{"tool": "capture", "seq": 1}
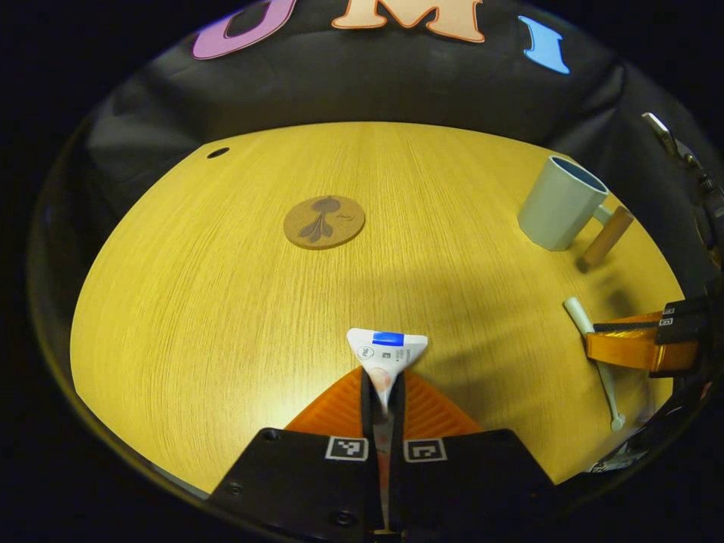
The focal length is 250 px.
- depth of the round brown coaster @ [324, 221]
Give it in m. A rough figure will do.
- about 0.22 m
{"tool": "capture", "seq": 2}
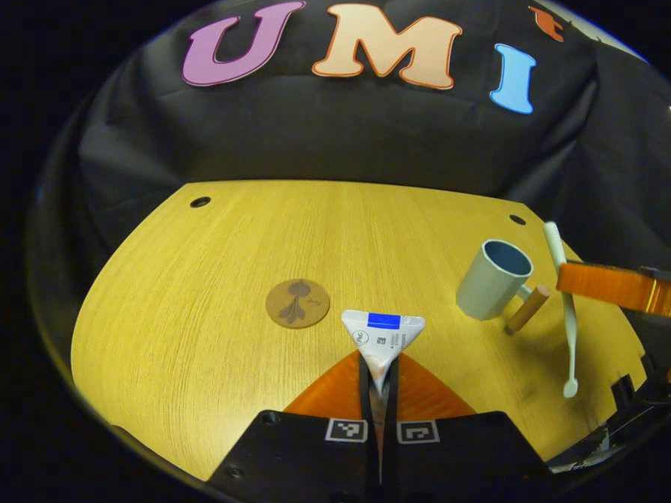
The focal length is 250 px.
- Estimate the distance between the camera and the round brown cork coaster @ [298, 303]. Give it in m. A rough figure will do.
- about 0.28 m
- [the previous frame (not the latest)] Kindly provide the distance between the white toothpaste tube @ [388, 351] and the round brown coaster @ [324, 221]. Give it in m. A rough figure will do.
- about 0.15 m
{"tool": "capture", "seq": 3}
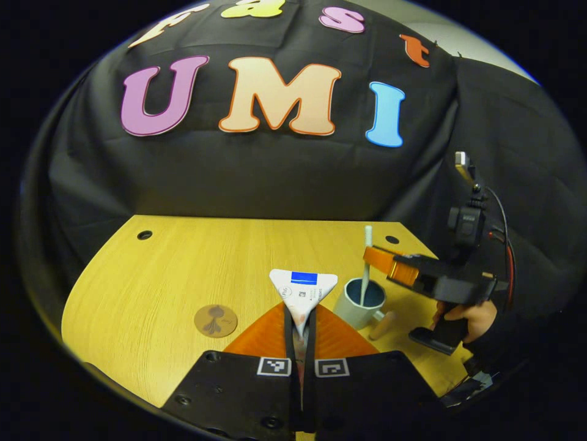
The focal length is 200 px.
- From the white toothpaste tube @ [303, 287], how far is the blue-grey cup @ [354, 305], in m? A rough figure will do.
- about 0.16 m
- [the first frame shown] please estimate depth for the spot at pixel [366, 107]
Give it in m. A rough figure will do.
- about 0.46 m
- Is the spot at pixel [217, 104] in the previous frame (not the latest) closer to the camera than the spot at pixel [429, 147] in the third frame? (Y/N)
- Y
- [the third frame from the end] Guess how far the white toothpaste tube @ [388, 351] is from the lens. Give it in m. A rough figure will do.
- about 0.14 m
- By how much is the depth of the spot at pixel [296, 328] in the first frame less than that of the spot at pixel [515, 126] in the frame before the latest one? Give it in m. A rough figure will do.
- 0.32 m
